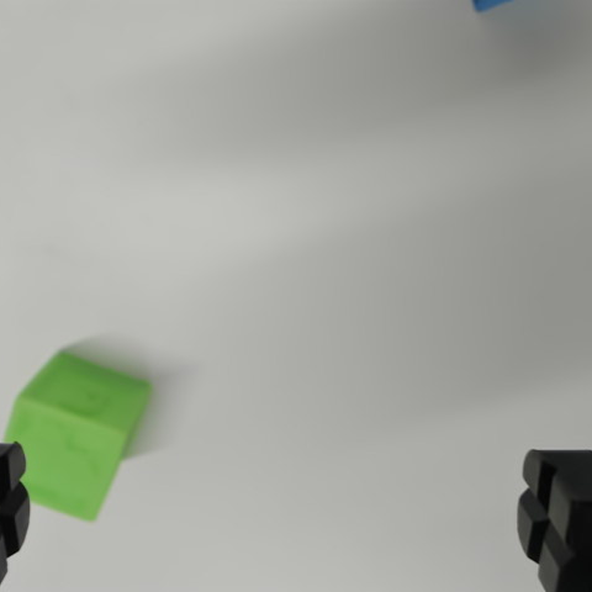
Q: Would you mind estimating how wide the green cube seen at (75,416) is (millimetres)?
A: 56
Q: Estimate how far from the lens the green cube seen at (75,416) is. Give it in millimetres.
A: 303
